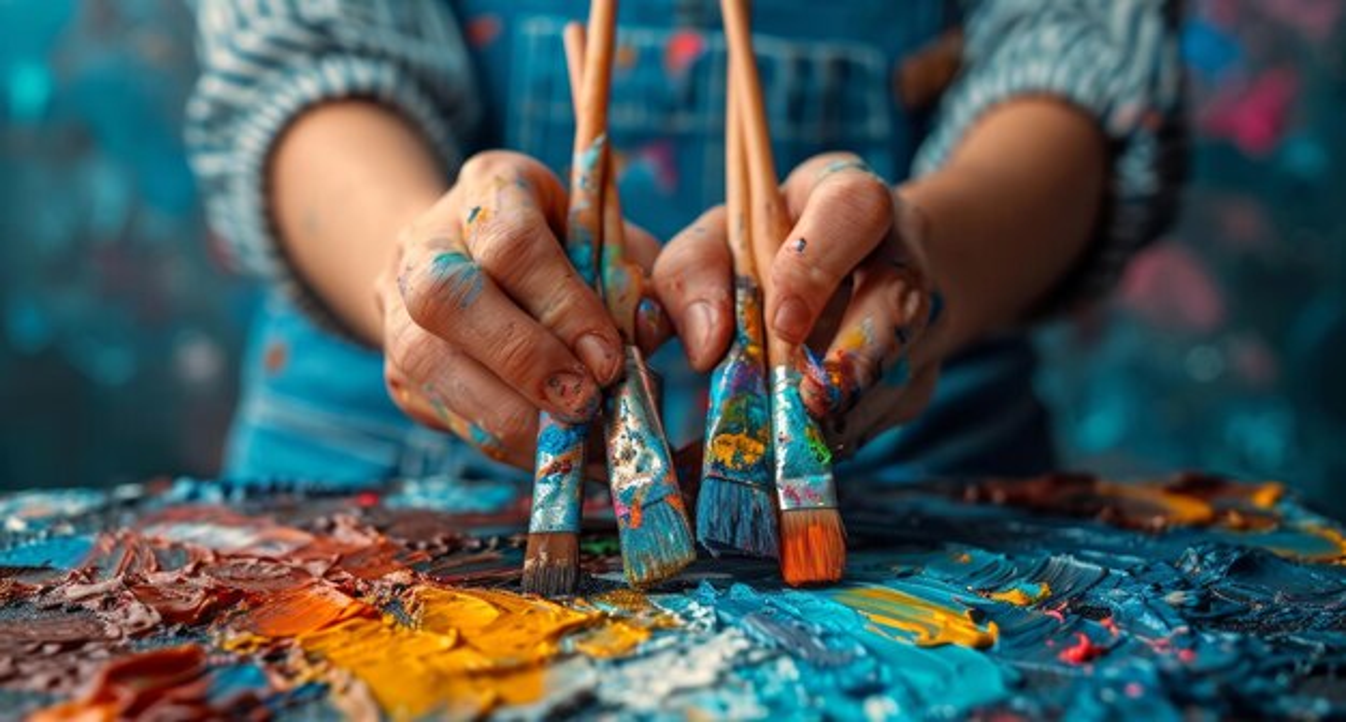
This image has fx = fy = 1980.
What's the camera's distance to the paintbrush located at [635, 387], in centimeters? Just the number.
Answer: 64.2
